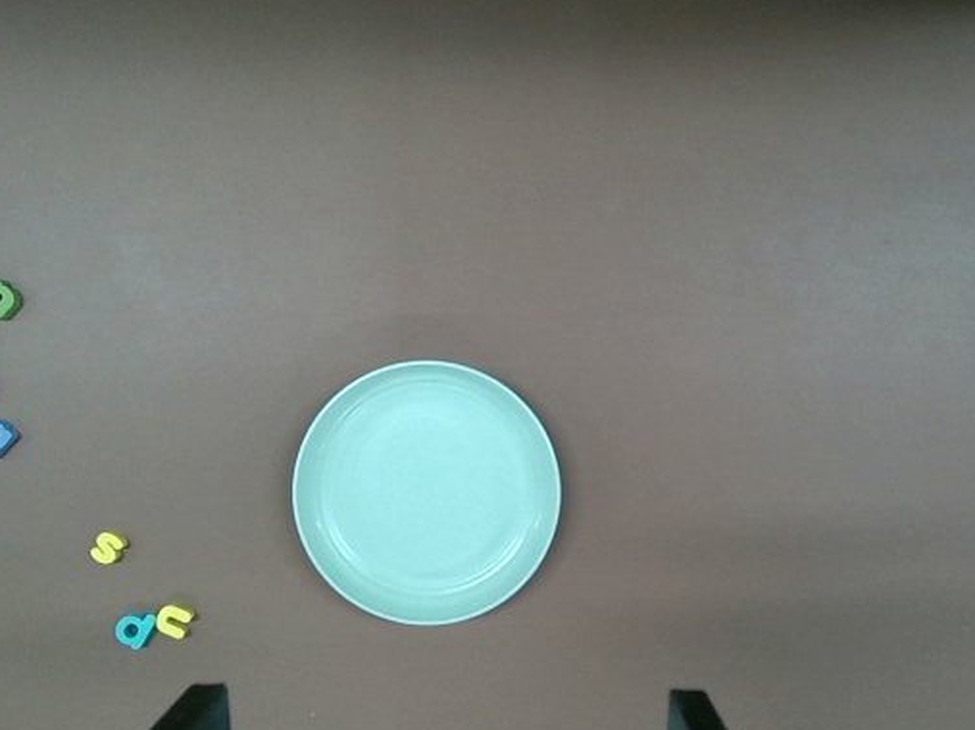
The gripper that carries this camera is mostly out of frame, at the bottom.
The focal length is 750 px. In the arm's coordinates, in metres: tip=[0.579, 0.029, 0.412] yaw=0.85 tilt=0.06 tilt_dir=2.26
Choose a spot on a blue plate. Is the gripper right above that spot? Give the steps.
Blue plate: at (425, 490)
Going straight down, the gripper lands at: (480, 484)
Gap right in the picture ≈ -0.042 m
Gap up in the picture ≈ -0.004 m
Picture right, in the arm's axes = (cos(yaw), sin(yaw)) = (cos(0.85), sin(0.85)) = (0.660, 0.751)
Picture up, in the arm's axes = (-sin(yaw), cos(yaw)) = (-0.751, 0.660)
Move = gap right × picture right + gap up × picture up = -0.042 × (0.660, 0.751) + (-0.004) × (-0.751, 0.660) = (-0.025, -0.034) m
New position = tip + move = (0.579, 0.029) + (-0.025, -0.034) = (0.554, -0.005) m
Distance to move = √((-0.025)² + (-0.034)²) = 0.042 m
Lined up (within 0.02 m)? 0.042 ≥ 0.02, so no
